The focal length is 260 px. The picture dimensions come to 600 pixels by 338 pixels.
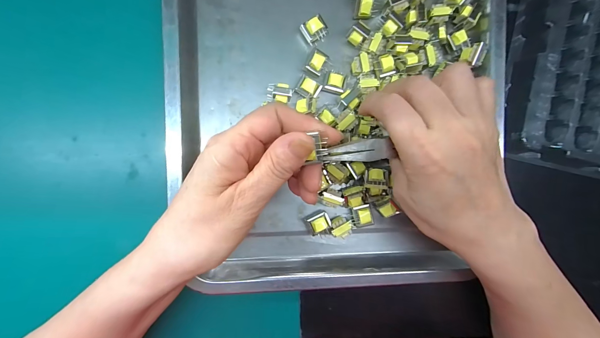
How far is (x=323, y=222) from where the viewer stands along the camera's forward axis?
230 millimetres

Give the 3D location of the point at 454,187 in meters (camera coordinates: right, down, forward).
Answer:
(0.095, 0.012, 0.162)

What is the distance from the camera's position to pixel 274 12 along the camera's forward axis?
235mm

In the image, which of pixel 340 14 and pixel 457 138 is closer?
pixel 457 138

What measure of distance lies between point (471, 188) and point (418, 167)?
36mm

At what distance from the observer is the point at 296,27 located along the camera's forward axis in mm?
238

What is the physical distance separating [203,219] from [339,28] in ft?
0.675

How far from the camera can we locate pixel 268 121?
157 mm

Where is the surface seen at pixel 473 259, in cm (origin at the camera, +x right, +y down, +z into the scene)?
(12.1, 6.4, 18.4)

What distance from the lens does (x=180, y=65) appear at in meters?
0.210

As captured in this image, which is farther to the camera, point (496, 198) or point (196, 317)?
point (196, 317)

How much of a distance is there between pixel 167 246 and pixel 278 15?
0.684 feet

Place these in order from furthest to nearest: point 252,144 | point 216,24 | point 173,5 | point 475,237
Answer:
point 216,24, point 173,5, point 475,237, point 252,144

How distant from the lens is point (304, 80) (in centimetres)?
22.8

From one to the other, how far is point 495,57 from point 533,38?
2.01 inches

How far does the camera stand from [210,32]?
0.747 feet

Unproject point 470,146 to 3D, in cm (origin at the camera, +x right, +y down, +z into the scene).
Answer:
(10.0, -1.3, 15.5)

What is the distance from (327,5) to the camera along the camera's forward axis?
239 mm

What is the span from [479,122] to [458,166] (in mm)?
32

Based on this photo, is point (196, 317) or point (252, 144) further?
point (196, 317)

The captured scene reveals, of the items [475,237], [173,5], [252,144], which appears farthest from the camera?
[173,5]

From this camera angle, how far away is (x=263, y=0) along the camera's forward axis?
0.233 meters

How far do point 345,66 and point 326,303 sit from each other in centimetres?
22.3
